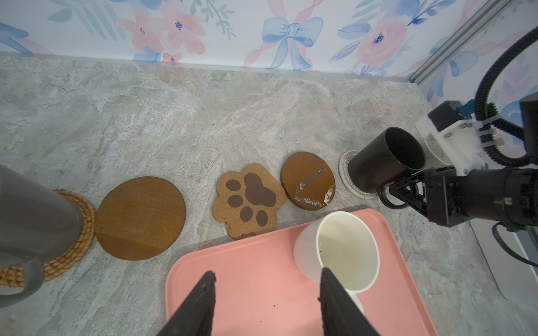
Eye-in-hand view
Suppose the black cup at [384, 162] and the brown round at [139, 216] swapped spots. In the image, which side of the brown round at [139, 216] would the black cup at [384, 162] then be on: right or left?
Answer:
left
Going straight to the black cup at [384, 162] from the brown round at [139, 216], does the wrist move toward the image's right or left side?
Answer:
right
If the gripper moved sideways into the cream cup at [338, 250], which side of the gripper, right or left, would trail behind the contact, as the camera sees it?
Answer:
left
